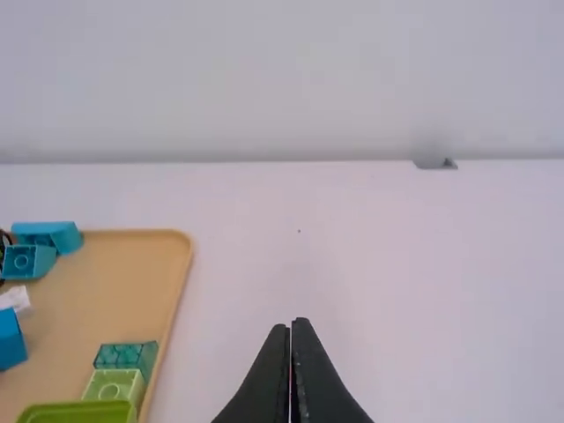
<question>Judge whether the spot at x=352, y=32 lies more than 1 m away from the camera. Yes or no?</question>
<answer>No</answer>
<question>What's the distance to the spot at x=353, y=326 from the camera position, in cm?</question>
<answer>That's 30.2 cm.</answer>
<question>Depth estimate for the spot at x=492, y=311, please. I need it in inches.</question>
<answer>Somewhere near 12.4 in.</answer>
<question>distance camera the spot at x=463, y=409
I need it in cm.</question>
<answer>24.6 cm, roughly.</answer>
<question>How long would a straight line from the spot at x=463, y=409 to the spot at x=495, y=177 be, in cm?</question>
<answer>The distance is about 38.5 cm.</answer>
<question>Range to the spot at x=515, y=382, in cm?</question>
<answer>Somewhere near 26.2 cm.</answer>
